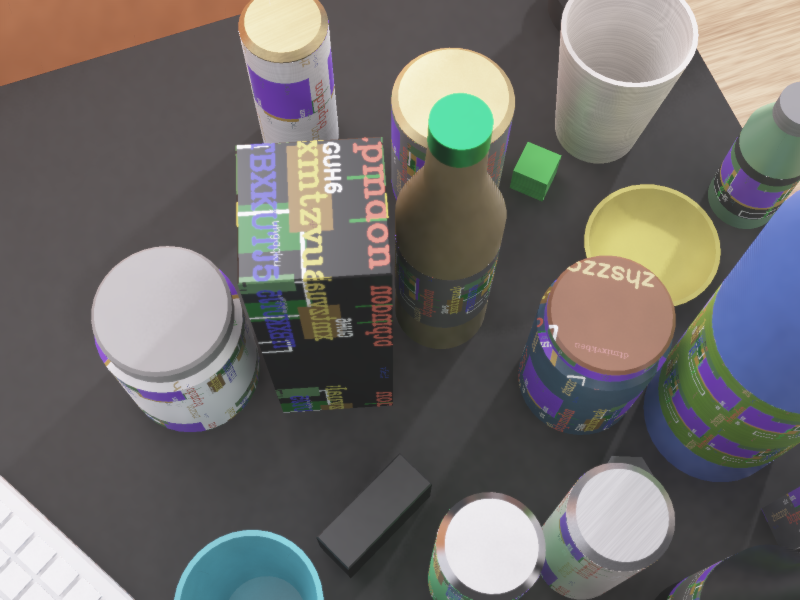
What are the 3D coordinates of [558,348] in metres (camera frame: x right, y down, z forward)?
(0.085, 0.026, 0.560)

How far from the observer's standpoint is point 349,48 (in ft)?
2.518

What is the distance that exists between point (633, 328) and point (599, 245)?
0.150 meters

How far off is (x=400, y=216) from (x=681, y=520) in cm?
26.2

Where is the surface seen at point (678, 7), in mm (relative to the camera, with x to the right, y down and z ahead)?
(172, -181, 649)

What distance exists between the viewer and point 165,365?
55.9 centimetres

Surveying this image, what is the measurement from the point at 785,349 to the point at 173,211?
0.422 meters

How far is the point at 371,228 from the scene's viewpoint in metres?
0.479

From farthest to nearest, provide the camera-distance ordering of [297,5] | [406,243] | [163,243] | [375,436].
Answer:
1. [163,243]
2. [375,436]
3. [297,5]
4. [406,243]

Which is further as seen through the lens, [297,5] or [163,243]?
[163,243]

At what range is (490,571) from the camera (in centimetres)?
49.8

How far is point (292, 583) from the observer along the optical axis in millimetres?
617

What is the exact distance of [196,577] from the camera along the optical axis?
1.842ft

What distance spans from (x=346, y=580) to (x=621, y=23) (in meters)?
0.396

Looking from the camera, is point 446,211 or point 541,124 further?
point 541,124

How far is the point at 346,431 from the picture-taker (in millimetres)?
661

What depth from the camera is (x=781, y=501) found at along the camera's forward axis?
0.612 meters
